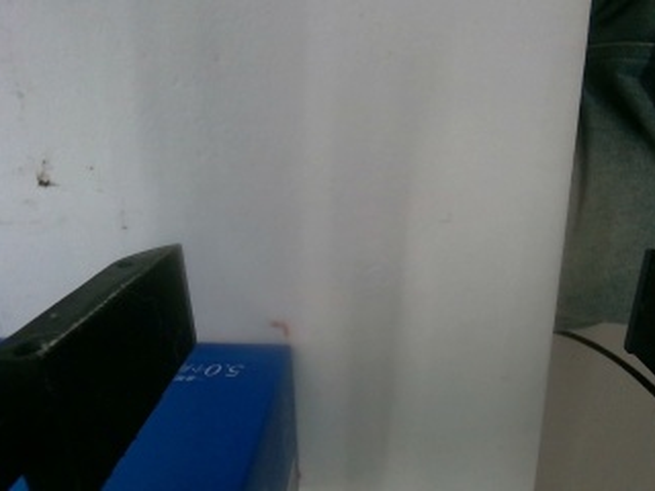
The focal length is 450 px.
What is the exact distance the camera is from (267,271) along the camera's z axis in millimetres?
233

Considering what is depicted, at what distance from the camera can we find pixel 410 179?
0.704 ft

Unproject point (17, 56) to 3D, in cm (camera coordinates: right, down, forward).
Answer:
(-14.1, -8.7, 21.5)

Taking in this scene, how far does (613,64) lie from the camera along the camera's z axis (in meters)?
0.298

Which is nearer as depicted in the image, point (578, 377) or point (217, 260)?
point (217, 260)

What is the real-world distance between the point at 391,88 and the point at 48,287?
8.01 inches

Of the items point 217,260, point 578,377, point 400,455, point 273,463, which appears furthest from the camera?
point 578,377

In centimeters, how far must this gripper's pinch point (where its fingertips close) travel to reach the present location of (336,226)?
11.4

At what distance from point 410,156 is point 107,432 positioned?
0.174 metres

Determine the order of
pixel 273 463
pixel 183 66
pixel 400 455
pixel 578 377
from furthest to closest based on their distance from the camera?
pixel 578 377 > pixel 400 455 > pixel 183 66 > pixel 273 463

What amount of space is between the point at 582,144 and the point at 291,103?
22.0 centimetres

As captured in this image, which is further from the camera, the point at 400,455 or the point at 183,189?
the point at 400,455

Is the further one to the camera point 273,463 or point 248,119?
point 248,119

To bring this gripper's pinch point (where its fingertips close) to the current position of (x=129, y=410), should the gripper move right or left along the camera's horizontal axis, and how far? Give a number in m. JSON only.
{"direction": "left", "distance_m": 0.052}

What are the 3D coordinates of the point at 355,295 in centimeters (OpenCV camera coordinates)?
(1.5, 2.6, 23.2)

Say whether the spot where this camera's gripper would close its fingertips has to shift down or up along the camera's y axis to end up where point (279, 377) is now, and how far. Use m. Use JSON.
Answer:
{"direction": "down", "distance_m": 0.055}

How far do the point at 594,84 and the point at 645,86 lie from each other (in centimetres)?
3.4

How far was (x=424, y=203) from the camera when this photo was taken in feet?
0.712

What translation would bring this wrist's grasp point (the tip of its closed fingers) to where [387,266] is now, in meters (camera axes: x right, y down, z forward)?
(0.012, 0.003, 0.115)

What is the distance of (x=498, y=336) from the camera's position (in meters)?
0.233

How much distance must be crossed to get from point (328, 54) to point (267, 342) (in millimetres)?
149

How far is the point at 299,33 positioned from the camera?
0.662 ft

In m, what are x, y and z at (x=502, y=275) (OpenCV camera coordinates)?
(0.091, 0.015, 0.224)

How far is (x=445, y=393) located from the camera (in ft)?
0.799

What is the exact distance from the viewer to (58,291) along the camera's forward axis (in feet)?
0.801

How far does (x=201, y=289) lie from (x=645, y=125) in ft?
1.004

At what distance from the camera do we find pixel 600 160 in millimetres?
297
